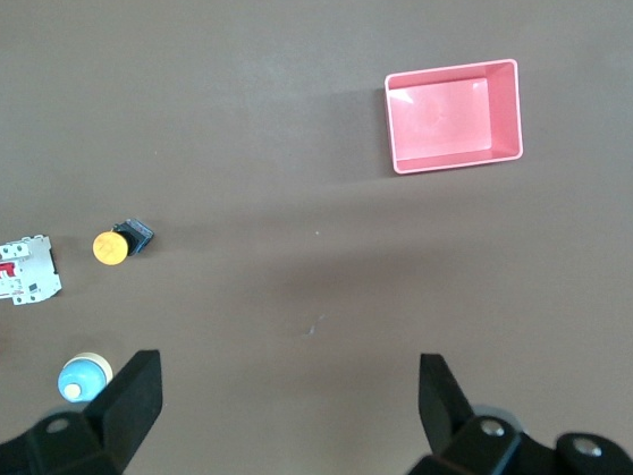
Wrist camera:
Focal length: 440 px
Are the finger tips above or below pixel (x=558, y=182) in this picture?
Below.
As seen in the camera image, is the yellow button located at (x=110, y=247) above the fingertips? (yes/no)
Yes.
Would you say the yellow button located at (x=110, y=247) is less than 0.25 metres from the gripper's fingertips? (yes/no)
No.
